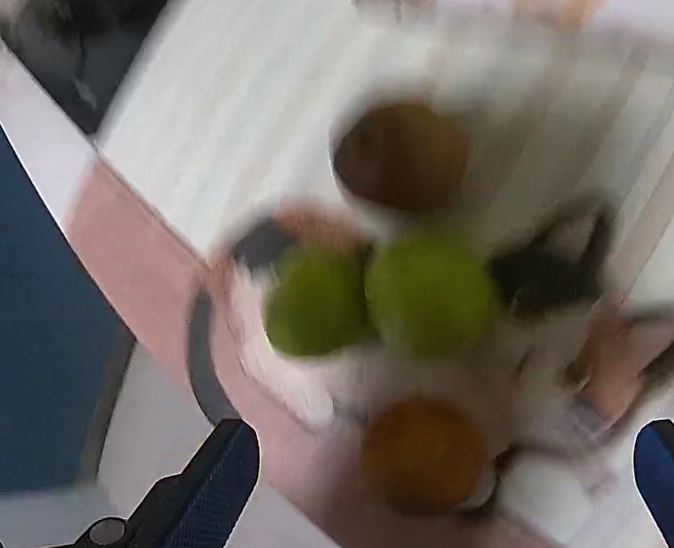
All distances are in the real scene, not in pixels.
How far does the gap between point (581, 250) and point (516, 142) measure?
6.6 cm

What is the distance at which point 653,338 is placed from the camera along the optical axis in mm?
197

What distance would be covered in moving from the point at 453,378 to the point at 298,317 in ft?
0.270

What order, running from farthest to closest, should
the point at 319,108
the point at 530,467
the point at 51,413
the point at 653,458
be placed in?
1. the point at 51,413
2. the point at 319,108
3. the point at 530,467
4. the point at 653,458

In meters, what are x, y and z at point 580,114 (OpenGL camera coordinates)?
(0.120, 0.082, -0.228)

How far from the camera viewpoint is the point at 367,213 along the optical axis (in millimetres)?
287

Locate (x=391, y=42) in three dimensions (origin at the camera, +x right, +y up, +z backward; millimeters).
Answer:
(29, 145, -296)

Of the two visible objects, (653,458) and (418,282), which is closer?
(653,458)

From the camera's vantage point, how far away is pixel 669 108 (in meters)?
0.203

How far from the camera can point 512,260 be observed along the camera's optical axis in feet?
0.782

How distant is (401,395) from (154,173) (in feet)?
0.921

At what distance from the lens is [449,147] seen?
225 mm

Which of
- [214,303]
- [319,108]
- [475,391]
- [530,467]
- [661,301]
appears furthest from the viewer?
[214,303]

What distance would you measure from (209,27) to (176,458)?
139.1 cm

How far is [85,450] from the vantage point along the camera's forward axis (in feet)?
5.241

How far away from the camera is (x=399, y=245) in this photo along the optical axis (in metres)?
0.227

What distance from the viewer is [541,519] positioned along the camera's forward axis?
21.3cm

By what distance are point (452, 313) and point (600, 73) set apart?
14.9cm

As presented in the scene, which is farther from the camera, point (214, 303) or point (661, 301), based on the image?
point (214, 303)

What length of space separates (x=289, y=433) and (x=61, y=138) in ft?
1.526

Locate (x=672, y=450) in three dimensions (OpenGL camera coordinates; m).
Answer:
(0.066, -0.036, -0.082)

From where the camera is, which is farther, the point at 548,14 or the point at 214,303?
the point at 214,303

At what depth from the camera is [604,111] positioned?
221mm
